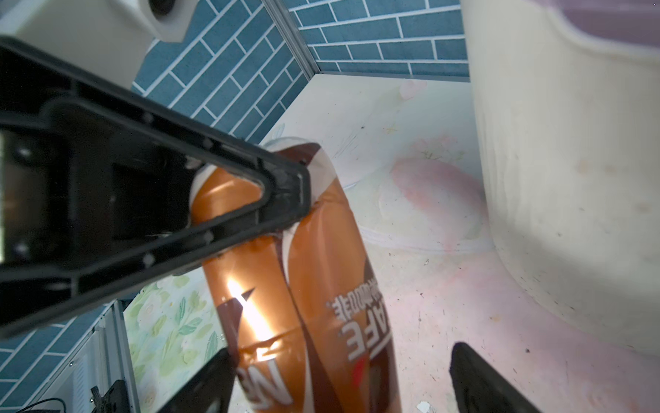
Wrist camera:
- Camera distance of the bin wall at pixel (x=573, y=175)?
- 9.3 cm
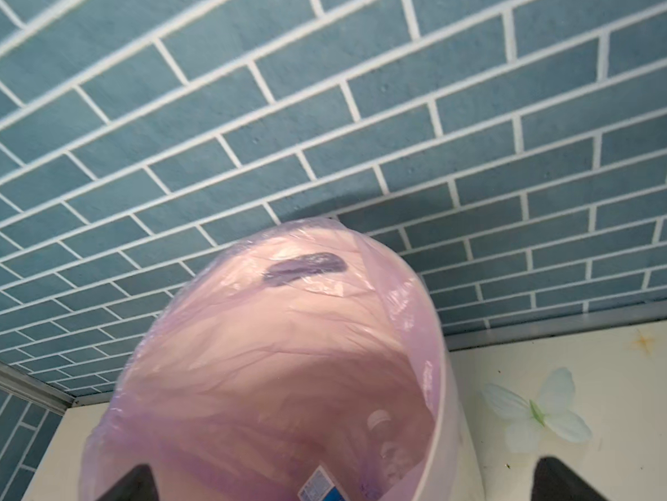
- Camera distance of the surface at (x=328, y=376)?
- 45.7 cm
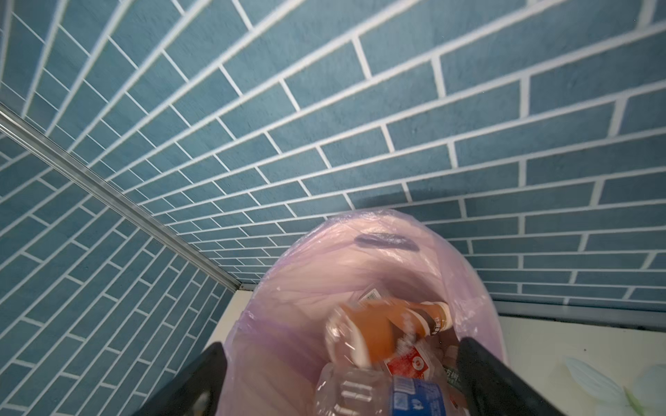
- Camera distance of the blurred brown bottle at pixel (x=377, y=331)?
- 20.9 cm
